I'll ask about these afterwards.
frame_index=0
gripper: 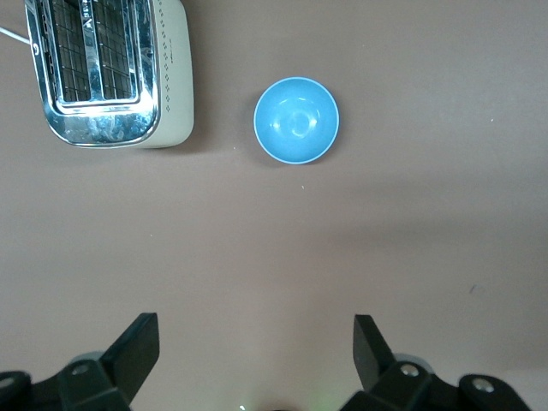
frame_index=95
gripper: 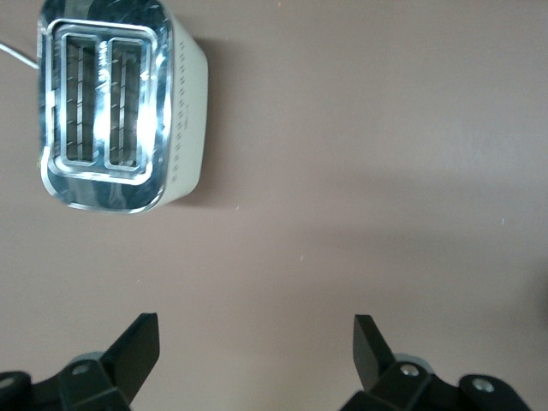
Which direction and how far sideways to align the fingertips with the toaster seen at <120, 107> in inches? 7.1 left
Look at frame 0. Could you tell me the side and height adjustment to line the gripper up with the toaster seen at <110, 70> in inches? 8.1 left; 8.6 up
